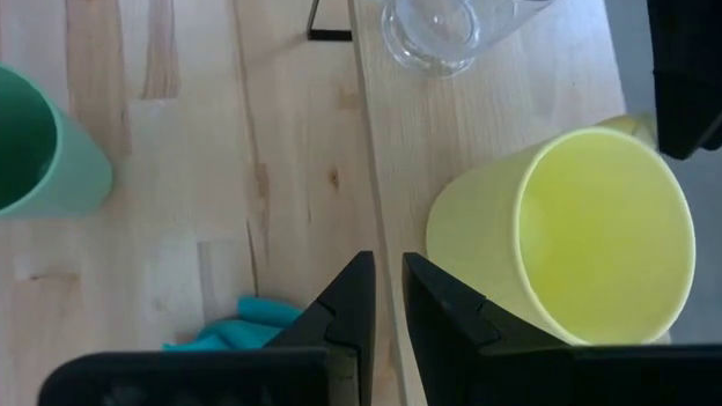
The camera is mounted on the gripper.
Please determine how far apart point (129, 168) and point (112, 267) are. (in centimetres)
=> I get 8.3 centimetres.
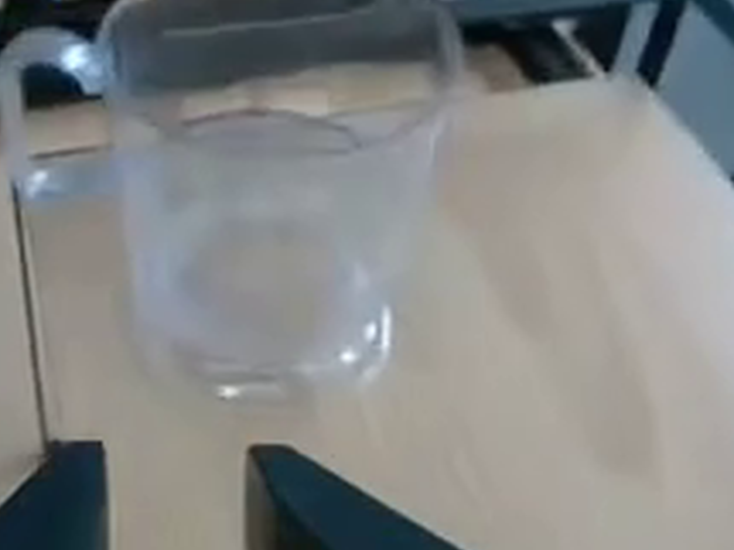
Please determine how far apart point (165, 462) and point (718, 442) are. (in centimetres)
=> I get 12.5 centimetres.
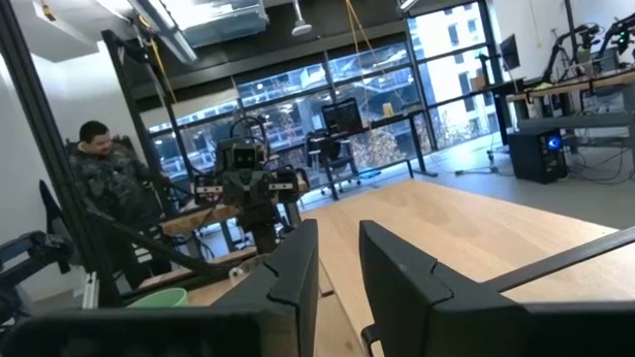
Please determine how far apart point (94, 110) and point (223, 117) are. (in centimetres)
=> I get 145.9 centimetres.
